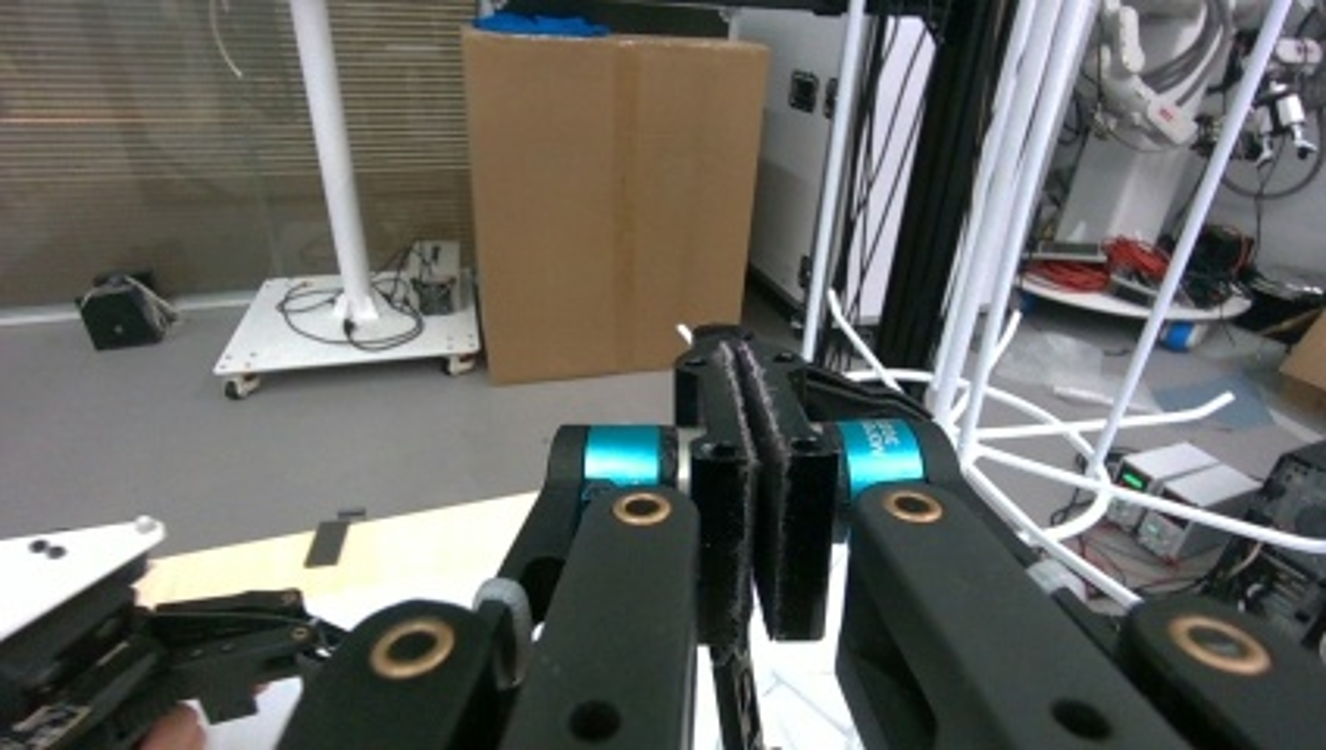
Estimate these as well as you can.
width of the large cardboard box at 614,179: 73 cm
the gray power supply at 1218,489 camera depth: 140 cm
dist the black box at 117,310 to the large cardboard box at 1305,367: 350 cm
